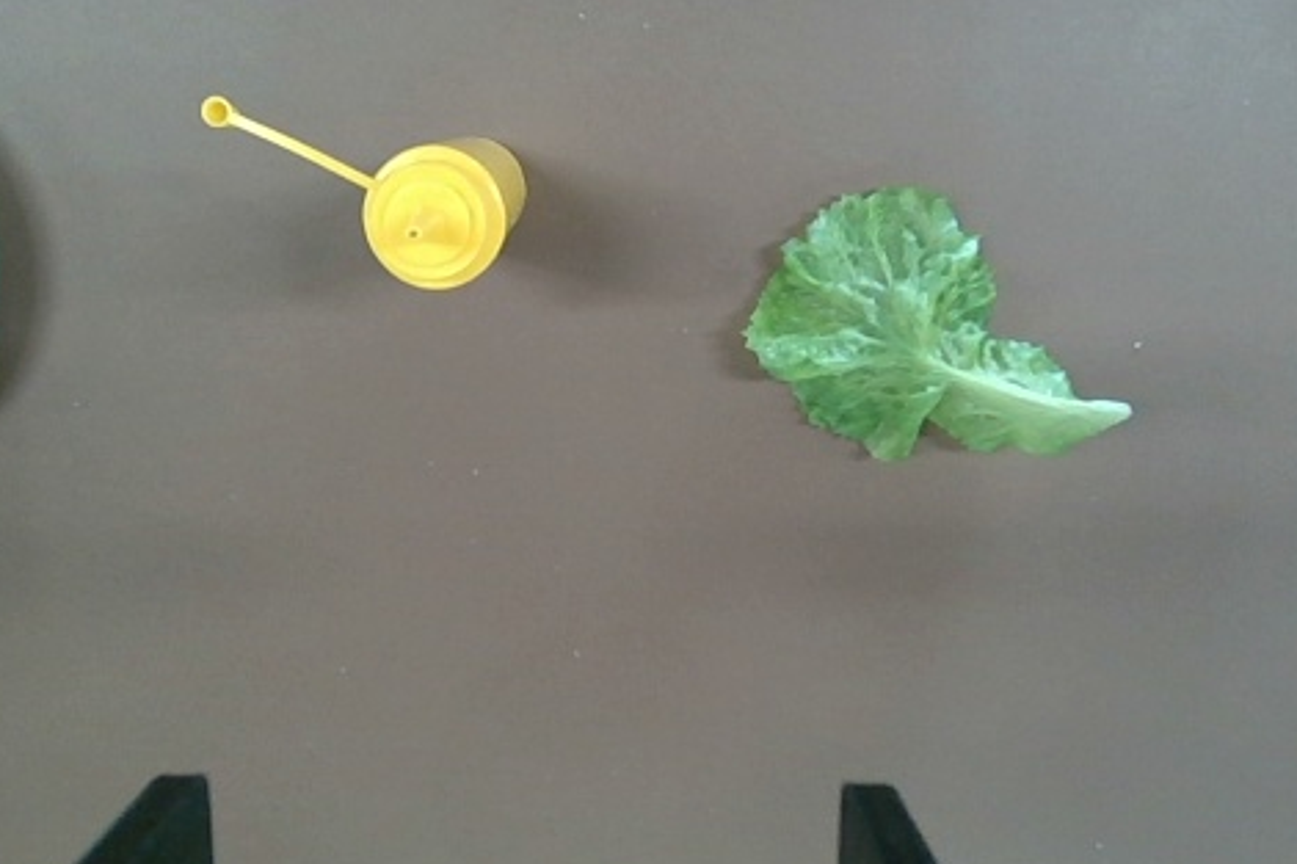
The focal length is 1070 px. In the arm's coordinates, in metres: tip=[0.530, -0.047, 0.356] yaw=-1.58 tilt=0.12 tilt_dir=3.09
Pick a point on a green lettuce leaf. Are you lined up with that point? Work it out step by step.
Green lettuce leaf: at (870, 318)
Going straight down, the gripper lands at: (578, 367)
Gap right in the picture ≈ 0.135 m
Gap up in the picture ≈ 0.024 m
Picture right, in the arm's axes = (cos(yaw), sin(yaw)) = (cos(-1.58), sin(-1.58)) = (-0.009, -1.000)
Picture up, in the arm's axes = (-sin(yaw), cos(yaw)) = (1.000, -0.009)
Move = gap right × picture right + gap up × picture up = 0.135 × (-0.009, -1.000) + 0.024 × (1.000, -0.009) = (0.023, -0.135) m
Target = tip + move = (0.530, -0.047) + (0.023, -0.135) = (0.553, -0.182) m
Length of the move = √(0.023² + (-0.135)²) = 0.137 m
Lined up (within 0.02 m)? 0.137 ≥ 0.02, so no
